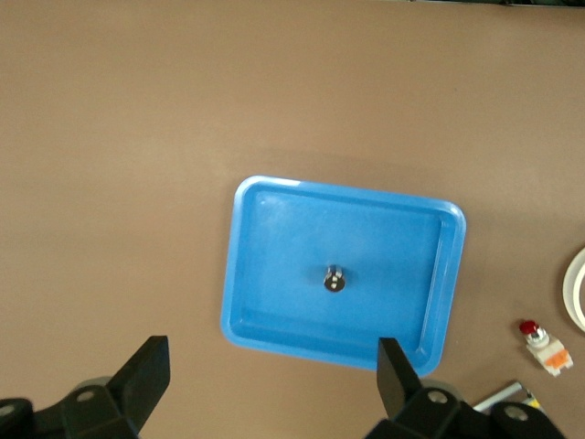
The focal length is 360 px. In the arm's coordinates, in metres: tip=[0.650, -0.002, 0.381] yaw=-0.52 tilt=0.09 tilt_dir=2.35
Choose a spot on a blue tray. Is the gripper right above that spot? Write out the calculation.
Blue tray: at (395, 244)
Where the gripper would land: (311, 247)
Gap right in the image ≈ 0.127 m
Gap up in the image ≈ 0.004 m
Image right, in the arm's axes = (cos(yaw), sin(yaw)) = (cos(-0.52), sin(-0.52)) = (0.868, -0.497)
Image up, in the arm's axes = (-sin(yaw), cos(yaw)) = (0.497, 0.868)
Move = gap right · image right + gap up · image up = 0.127 · (0.868, -0.497) + 0.004 · (0.497, 0.868) = (0.112, -0.060) m
New position = tip + move = (0.650, -0.002) + (0.112, -0.060) = (0.762, -0.062) m
Length of the move = √(0.112² + (-0.060)²) = 0.127 m
Lined up (within 0.02 m)? 0.127 ≥ 0.02, so no
